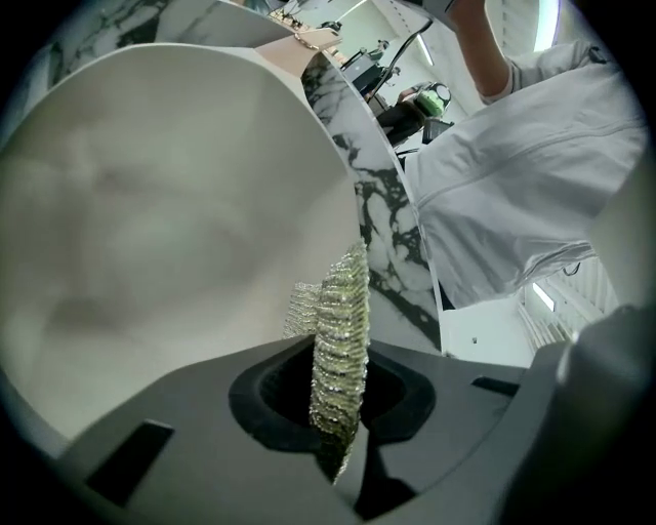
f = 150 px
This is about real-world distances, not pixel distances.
- Euclidean the point at 376,231–the point at 400,284: 4.9 centimeters
- the point at 381,193 compared to the point at 406,357, nearer: the point at 406,357
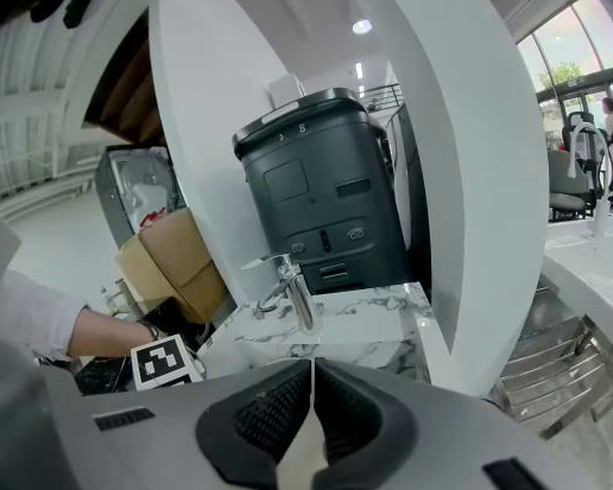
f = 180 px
- Euclidean the point at 405,186–the point at 360,227: 51.9 centimeters
- the point at 379,272 compared to the point at 405,186, nearer: the point at 379,272
